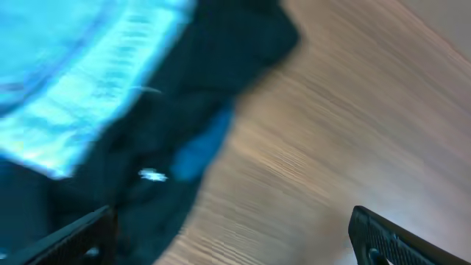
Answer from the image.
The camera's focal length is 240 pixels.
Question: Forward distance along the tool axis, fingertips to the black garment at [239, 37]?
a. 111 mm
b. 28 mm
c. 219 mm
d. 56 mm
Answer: c

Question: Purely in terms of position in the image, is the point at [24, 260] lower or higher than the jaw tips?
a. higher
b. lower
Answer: b

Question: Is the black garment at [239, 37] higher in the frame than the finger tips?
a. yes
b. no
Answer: a

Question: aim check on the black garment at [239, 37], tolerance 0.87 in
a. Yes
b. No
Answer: b

